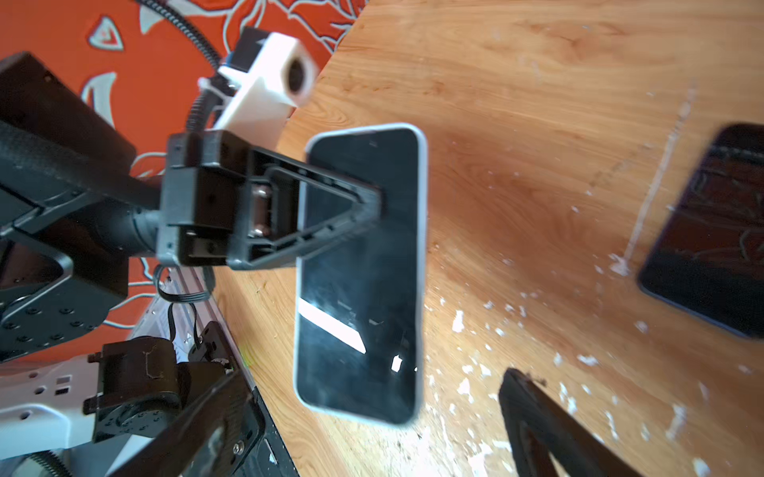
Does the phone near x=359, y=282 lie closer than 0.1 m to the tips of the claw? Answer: Yes.
